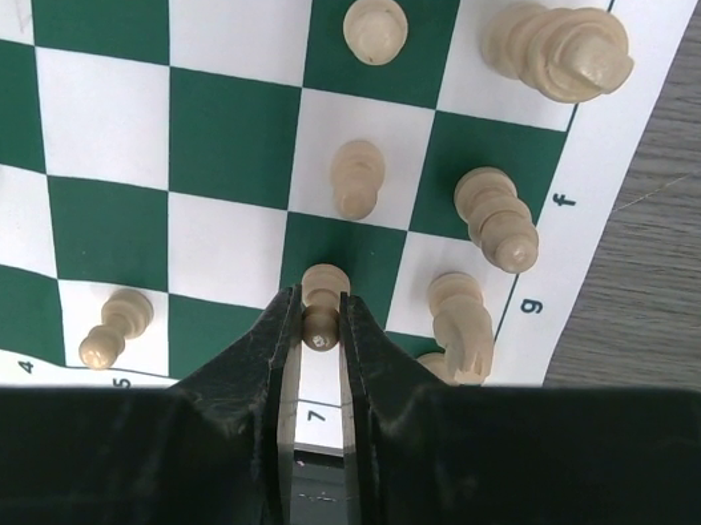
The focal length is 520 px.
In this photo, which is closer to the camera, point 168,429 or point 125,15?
point 168,429

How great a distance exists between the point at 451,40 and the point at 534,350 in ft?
0.340

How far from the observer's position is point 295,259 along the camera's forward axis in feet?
0.541

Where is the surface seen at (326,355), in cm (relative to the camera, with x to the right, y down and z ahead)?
(-0.8, 3.2, 18.2)

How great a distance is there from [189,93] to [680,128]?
135 millimetres

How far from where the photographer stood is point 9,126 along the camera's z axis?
0.147m

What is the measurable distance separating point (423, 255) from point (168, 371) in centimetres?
10.2

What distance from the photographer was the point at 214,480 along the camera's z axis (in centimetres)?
5.3

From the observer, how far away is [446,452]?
0.122 ft

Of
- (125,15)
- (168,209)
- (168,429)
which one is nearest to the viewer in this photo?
(168,429)

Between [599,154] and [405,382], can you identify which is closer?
[405,382]

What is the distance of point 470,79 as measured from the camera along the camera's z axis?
137 mm

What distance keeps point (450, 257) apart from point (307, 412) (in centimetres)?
8.1

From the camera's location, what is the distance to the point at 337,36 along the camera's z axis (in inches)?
5.25

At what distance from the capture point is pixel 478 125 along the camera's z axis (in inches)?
5.63

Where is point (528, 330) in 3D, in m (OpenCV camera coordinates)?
(0.058, 0.022, 0.174)

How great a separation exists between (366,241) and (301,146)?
0.115 ft

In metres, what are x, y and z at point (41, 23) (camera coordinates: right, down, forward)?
(-0.083, -0.064, 0.133)

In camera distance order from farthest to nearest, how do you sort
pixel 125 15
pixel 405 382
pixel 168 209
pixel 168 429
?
pixel 168 209, pixel 125 15, pixel 405 382, pixel 168 429

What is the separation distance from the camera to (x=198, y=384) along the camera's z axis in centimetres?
8.3

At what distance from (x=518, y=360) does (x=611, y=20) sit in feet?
0.387

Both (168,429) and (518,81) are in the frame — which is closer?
(168,429)

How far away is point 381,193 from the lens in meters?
0.153
